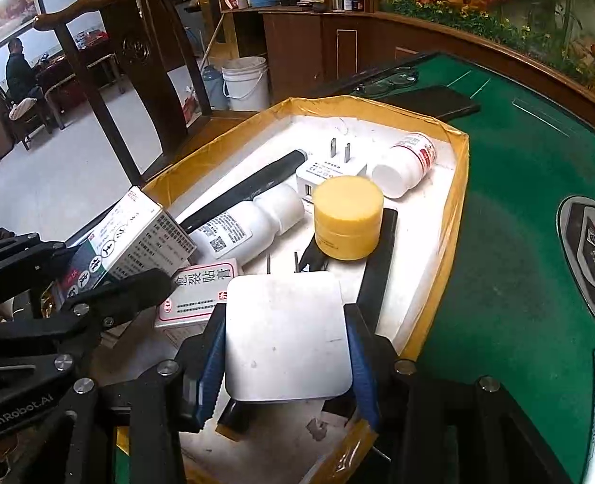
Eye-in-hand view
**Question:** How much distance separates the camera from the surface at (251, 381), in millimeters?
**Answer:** I'd say 90 millimeters.

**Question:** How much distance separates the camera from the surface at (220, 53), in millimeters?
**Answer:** I'd say 1807 millimeters.

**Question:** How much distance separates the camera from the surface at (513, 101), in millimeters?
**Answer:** I'd say 371 millimeters.

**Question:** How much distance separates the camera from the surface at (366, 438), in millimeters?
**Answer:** I'd say 86 millimeters.

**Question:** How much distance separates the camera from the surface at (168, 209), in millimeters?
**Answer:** I'd say 200 millimeters.

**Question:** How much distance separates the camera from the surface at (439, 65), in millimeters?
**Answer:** I'd say 458 millimeters.

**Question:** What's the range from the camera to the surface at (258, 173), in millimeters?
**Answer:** It's roughly 216 millimeters from the lens.

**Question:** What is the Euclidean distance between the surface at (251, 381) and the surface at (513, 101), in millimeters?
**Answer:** Straight line: 570 millimeters.

